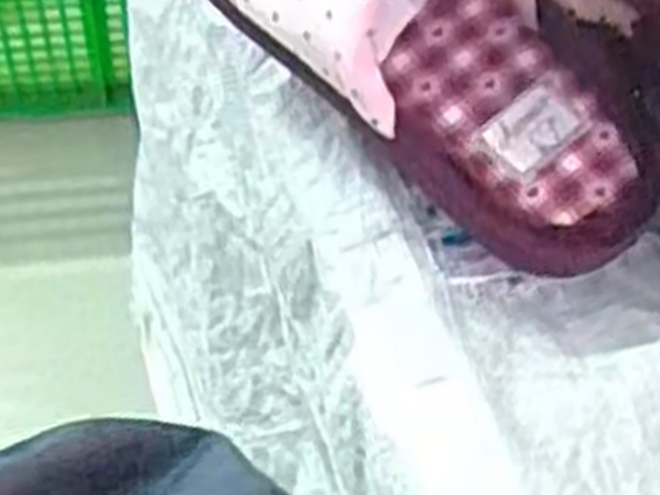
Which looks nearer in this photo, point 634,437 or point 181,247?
point 634,437

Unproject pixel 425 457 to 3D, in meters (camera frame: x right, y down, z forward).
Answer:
(0.031, 0.066, 0.406)

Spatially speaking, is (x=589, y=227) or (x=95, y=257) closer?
(x=589, y=227)

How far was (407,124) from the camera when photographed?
0.44 m

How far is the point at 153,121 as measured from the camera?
586mm

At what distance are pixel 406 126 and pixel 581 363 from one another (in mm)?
100

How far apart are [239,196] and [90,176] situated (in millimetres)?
622

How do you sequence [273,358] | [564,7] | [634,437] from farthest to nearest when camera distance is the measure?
[273,358], [564,7], [634,437]

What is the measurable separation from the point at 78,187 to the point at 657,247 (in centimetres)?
75.2

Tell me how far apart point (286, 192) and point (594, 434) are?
0.14 meters

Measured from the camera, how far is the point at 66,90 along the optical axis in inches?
45.67

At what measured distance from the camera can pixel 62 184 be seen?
112.5 centimetres

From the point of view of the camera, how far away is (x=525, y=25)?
0.45m

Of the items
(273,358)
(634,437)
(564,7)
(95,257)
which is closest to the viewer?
(634,437)

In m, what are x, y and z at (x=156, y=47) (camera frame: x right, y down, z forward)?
(-0.078, -0.090, 0.570)

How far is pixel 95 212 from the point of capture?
1117 millimetres

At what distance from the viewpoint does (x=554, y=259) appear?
42.3cm

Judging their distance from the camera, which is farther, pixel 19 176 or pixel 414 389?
pixel 19 176

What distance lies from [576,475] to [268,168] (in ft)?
0.55

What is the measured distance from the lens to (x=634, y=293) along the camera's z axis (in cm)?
44.2

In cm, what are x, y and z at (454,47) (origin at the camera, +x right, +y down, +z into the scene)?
(4.4, -7.1, 44.4)

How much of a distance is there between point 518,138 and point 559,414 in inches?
3.66

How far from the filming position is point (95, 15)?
1.09m
